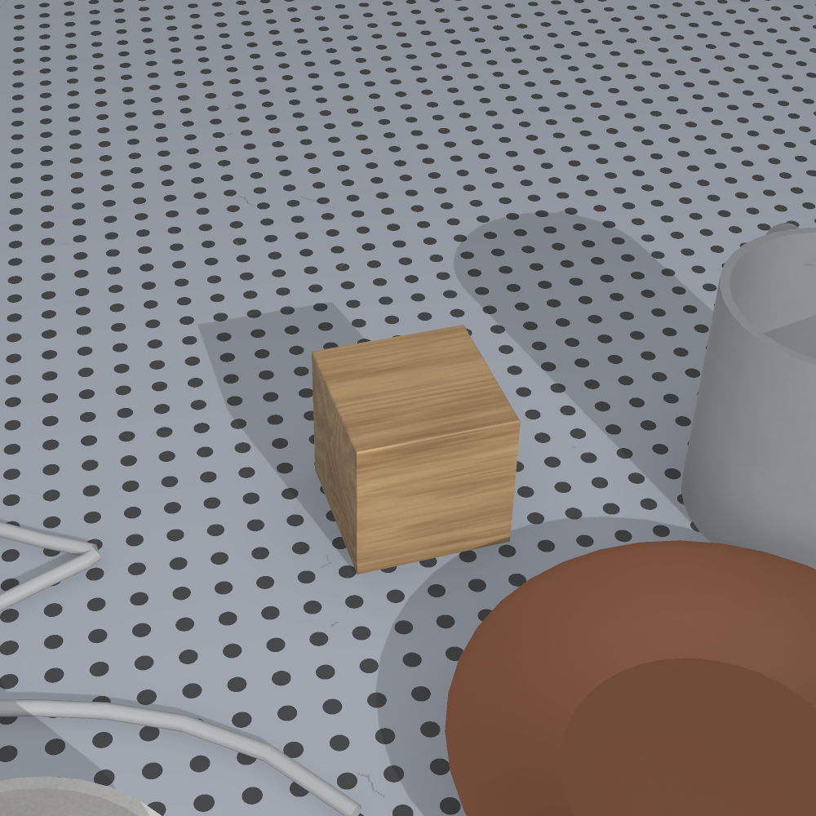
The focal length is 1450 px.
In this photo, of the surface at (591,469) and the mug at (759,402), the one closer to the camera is the mug at (759,402).
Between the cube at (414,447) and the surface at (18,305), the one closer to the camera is the cube at (414,447).
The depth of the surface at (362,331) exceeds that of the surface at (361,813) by 171mm.
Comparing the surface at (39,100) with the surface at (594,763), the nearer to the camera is the surface at (594,763).
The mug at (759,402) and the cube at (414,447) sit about 105mm from each other.
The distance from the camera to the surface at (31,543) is 473mm.
